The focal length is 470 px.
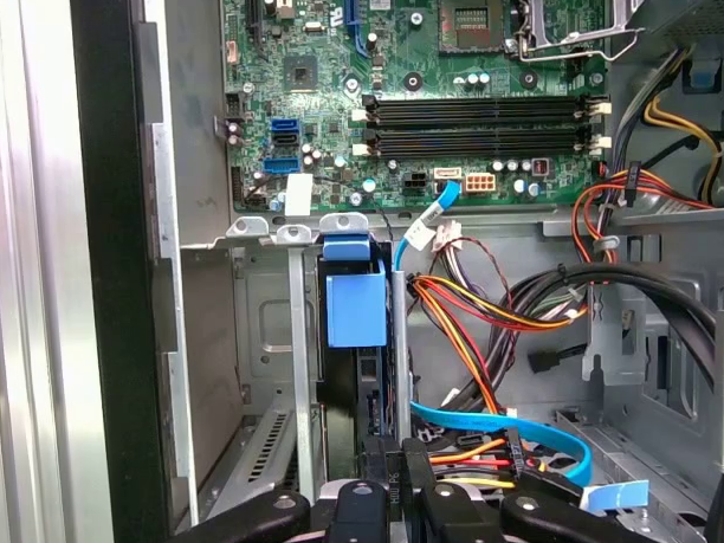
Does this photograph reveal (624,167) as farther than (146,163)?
Yes

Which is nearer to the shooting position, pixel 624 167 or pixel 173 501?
pixel 173 501

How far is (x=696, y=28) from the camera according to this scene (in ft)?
0.857

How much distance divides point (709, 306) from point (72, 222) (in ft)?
1.258

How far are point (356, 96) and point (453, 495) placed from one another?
25.5cm

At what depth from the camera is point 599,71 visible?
0.299 m

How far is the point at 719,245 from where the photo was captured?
209 mm

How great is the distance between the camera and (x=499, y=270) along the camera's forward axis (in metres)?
0.320

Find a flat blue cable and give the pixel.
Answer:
(522, 430)

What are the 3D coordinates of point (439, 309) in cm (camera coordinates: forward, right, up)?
(26.3, 4.4, -2.1)

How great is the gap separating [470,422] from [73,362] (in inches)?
11.01

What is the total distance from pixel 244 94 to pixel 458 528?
0.277m

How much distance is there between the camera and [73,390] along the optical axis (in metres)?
0.332

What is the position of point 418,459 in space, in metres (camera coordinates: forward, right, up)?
(0.133, 0.016, -0.054)

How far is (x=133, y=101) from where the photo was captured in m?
0.148

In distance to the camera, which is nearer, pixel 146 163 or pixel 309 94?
pixel 146 163

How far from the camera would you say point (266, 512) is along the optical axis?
0.099 meters

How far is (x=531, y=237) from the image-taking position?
319mm
